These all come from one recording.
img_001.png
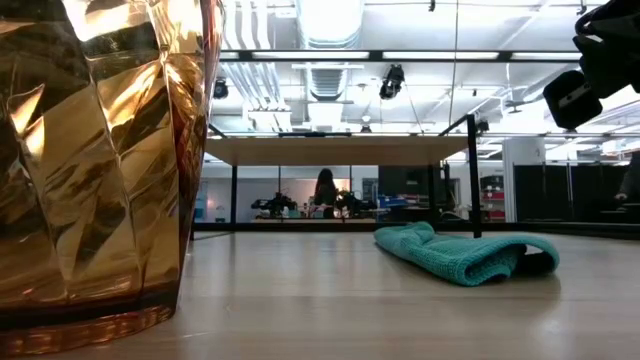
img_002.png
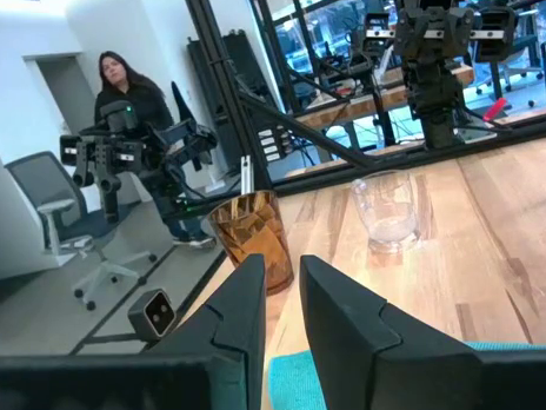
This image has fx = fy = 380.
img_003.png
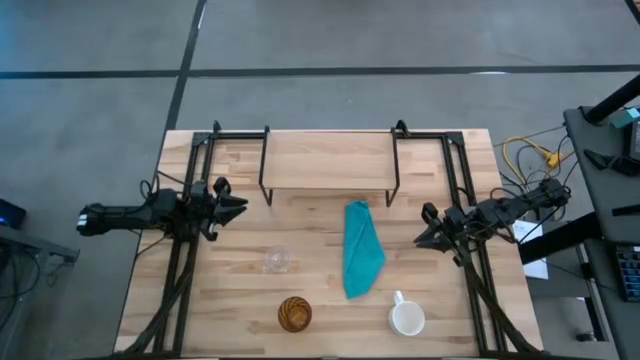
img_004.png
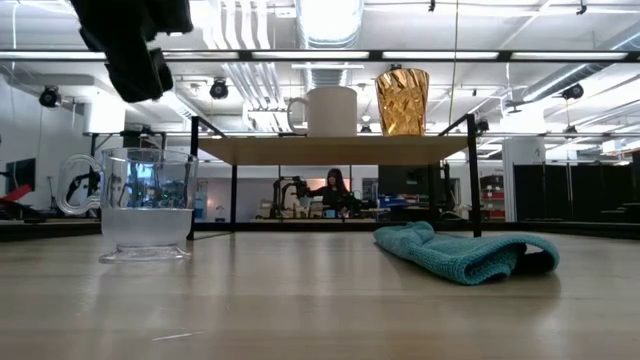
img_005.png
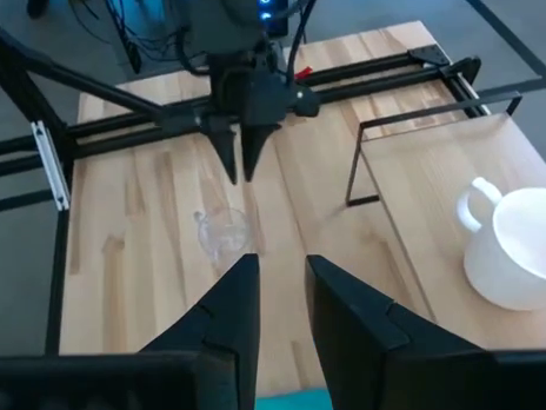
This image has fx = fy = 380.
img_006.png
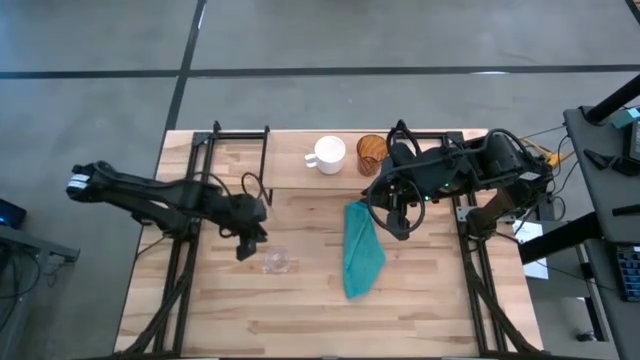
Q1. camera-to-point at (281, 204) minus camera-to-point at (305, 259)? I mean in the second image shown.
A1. 67.2 centimetres

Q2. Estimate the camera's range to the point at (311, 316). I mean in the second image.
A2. 9.6 centimetres

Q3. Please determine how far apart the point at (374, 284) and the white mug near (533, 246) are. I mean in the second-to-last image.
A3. 25.2 centimetres

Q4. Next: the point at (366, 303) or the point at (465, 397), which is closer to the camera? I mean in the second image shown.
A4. The point at (465, 397)

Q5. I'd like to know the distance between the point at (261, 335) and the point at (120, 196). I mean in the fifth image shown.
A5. 34.4 centimetres

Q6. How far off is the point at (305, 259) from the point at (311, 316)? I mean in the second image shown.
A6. 1.7 centimetres

